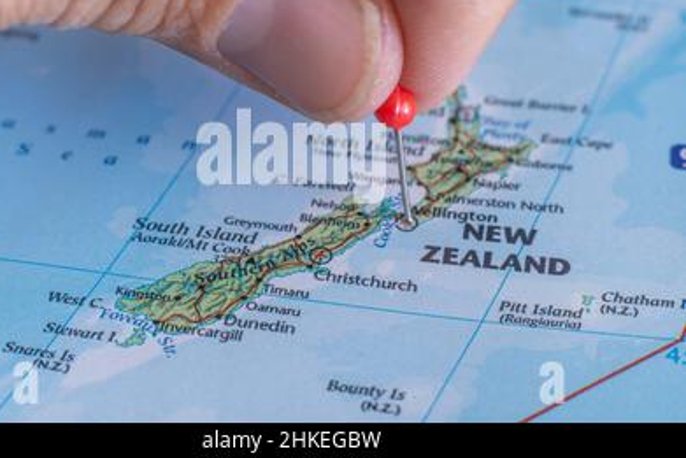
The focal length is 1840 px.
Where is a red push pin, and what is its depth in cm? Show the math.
Pixel: (397, 121)
Edge pixels: (397, 86), (407, 230)
Apparent size = √((407 − 397)² + (230 − 86)²) = 144 px
Actual size ≈ 1.5 cm
Distance = focal length × actual size / apparent size = 1840 × 1.5 / 144 = 19.2 cm
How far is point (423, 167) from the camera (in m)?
0.202
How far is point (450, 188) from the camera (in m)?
0.199
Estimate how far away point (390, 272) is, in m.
0.188
